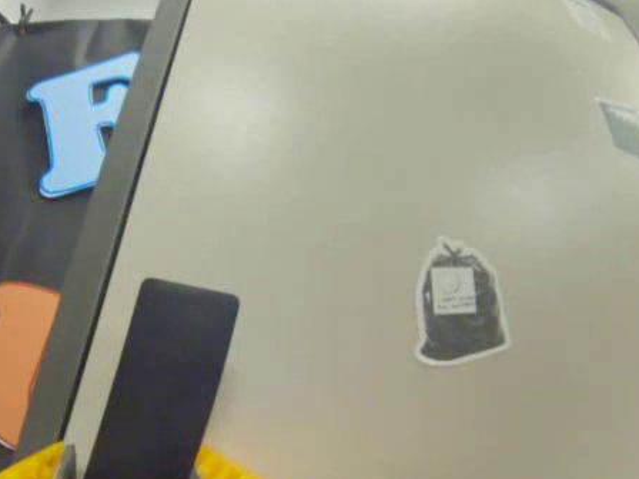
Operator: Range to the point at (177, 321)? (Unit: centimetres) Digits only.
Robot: 12.2
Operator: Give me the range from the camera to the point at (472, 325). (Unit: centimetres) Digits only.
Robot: 16.4
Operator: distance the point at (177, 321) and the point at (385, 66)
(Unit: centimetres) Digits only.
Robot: 16.5
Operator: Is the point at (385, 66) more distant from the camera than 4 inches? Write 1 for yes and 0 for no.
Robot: 1
